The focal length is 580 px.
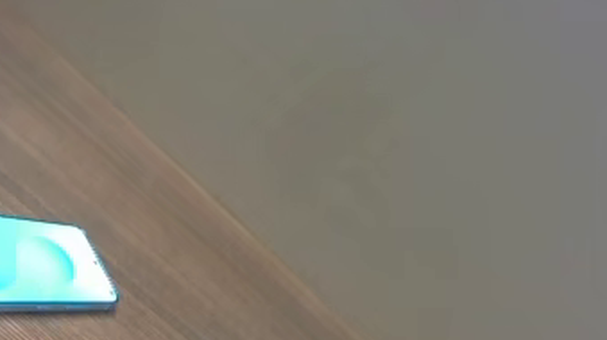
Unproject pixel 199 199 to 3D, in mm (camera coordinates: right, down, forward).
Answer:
(-109, 31, 599)

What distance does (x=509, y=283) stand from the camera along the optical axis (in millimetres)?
632

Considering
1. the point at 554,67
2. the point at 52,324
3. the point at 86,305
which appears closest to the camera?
the point at 52,324

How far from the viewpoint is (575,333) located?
0.642 metres

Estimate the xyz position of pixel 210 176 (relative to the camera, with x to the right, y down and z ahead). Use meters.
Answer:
(-0.102, 0.007, 0.624)

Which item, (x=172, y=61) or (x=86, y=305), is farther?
(x=172, y=61)

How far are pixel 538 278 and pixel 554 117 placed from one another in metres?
0.165

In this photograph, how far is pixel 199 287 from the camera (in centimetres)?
46.9

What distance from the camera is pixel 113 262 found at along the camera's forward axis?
404mm

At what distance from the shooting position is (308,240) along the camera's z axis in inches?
25.00

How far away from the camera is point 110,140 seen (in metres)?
0.543

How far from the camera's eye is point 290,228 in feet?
2.077

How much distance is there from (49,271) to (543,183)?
474 millimetres

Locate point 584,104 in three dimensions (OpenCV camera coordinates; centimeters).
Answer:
(25.5, -5.8, 58.5)

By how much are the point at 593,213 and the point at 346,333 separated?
0.886ft

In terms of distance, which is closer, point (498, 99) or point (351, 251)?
point (498, 99)

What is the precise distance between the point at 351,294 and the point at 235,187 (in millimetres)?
175

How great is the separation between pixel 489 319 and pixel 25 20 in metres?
0.587

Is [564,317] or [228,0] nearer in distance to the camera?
[228,0]

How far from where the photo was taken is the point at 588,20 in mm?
567

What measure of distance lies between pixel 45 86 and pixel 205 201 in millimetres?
194

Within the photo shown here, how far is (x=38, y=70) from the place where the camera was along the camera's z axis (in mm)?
536

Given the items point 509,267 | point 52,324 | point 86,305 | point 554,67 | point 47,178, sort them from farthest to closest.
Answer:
point 509,267 > point 554,67 > point 47,178 > point 86,305 > point 52,324
